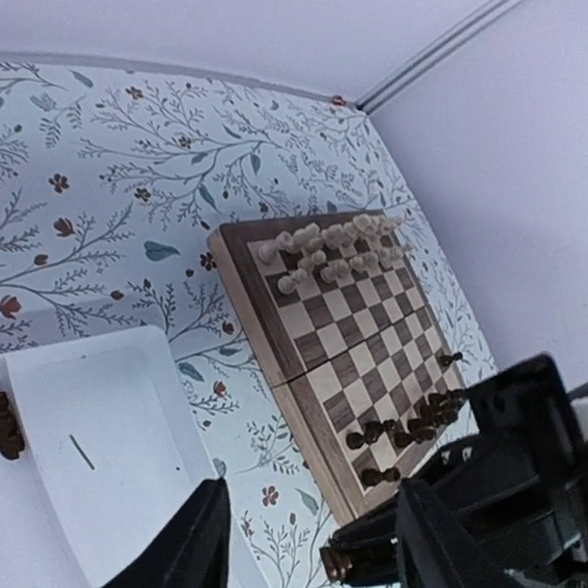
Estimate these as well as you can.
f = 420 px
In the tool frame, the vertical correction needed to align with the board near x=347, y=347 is 13.6 cm down.
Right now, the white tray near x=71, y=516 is 19.5 cm from the gripper tips.
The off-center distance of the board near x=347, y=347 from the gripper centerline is 3.2 cm right.
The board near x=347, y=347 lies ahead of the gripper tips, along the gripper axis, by 27.0 cm.
